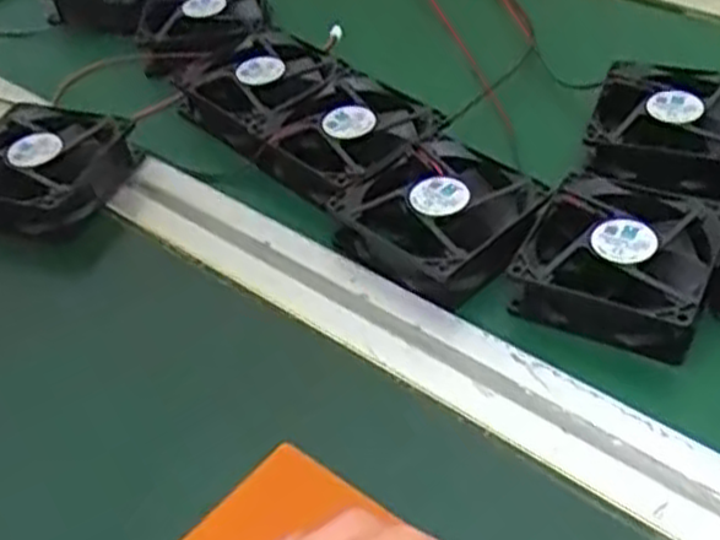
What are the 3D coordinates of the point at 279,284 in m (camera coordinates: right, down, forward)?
(-0.039, 0.007, 0.445)

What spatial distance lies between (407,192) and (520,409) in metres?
0.12

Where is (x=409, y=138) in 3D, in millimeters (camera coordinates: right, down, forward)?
(26, -70, 486)

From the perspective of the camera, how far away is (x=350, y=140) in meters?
0.49

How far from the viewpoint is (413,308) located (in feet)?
1.36

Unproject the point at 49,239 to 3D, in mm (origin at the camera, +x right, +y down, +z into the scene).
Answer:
(-164, -16, 491)

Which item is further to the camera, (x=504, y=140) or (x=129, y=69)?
(x=129, y=69)

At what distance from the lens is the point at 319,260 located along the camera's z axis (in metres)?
0.45

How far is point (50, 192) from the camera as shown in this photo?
0.47 meters

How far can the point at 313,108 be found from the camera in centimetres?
51.8

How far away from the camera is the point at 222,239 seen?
46.4 centimetres

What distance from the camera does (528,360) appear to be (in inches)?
15.07

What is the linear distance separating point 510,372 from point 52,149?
273mm

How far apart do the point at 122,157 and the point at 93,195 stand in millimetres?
44

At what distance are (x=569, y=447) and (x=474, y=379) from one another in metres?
0.05

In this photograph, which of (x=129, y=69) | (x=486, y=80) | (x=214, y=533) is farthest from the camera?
(x=129, y=69)

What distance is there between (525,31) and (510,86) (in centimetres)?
6.9

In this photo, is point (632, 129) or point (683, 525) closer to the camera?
point (683, 525)

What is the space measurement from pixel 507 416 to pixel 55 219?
0.26 m

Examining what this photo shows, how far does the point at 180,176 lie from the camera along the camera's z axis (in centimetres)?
51.7

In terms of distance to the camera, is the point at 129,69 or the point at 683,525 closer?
the point at 683,525

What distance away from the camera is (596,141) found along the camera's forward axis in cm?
46.1

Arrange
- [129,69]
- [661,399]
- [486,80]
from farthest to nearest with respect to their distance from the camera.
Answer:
[129,69] > [486,80] > [661,399]
